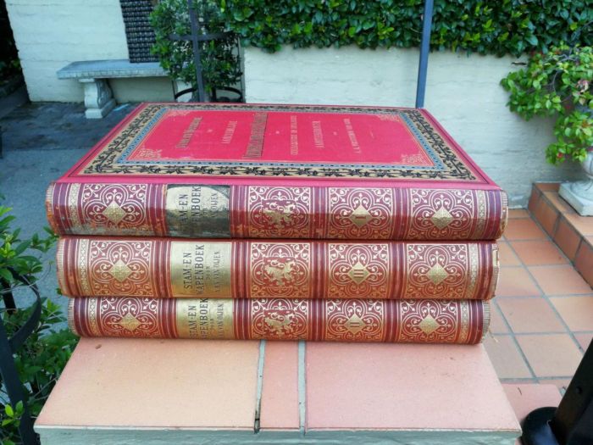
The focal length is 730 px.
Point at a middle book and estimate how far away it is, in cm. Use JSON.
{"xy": [277, 267], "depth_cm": 59.2}
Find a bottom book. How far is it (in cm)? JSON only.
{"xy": [285, 320], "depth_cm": 62.0}
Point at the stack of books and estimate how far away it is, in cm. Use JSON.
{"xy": [277, 225], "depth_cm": 58.4}
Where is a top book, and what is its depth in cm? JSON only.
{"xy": [277, 178], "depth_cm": 59.7}
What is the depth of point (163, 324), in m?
0.623
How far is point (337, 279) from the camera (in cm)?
59.6
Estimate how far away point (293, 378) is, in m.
0.612
